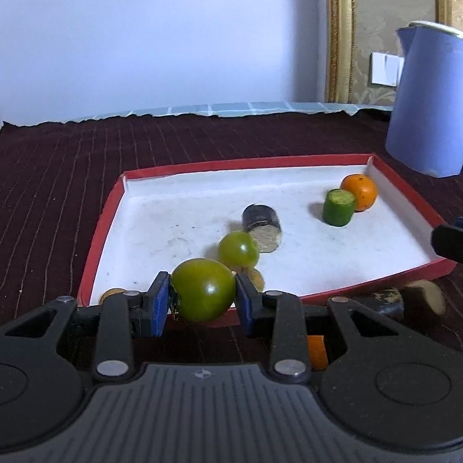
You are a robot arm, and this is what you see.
> Asked to hand over the right-hand one of the two as seen in the picture, which would you give, the green tomato at (204, 284) or the blue kettle at (432, 130)?
the blue kettle
> After a horizontal mirror of the image, is the blue kettle at (432, 130) found to the left or right of the green tomato at (204, 284)?
left
